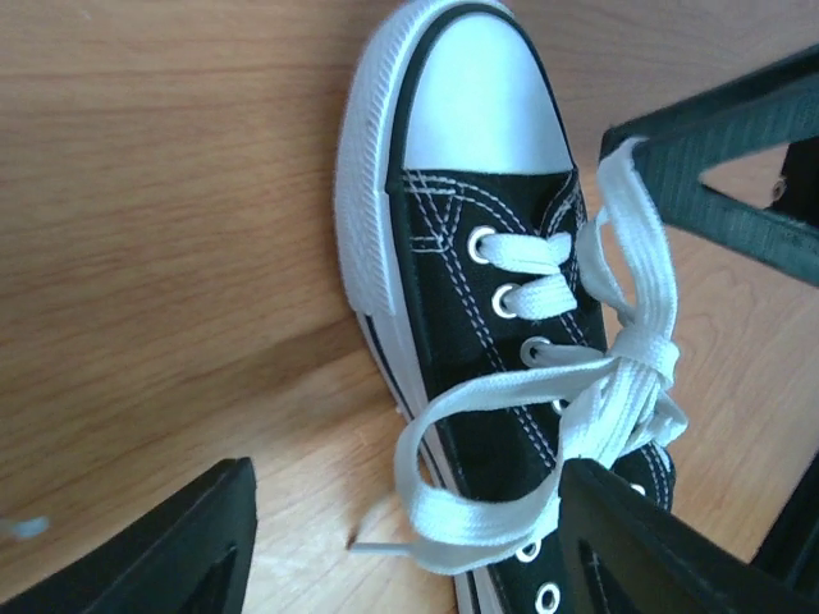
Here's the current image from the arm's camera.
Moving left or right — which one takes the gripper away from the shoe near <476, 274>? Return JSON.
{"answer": "left"}
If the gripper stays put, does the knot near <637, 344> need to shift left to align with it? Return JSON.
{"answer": true}
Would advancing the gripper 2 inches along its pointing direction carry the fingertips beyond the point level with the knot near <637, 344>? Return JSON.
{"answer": true}
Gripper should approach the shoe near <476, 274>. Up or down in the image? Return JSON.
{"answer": "up"}
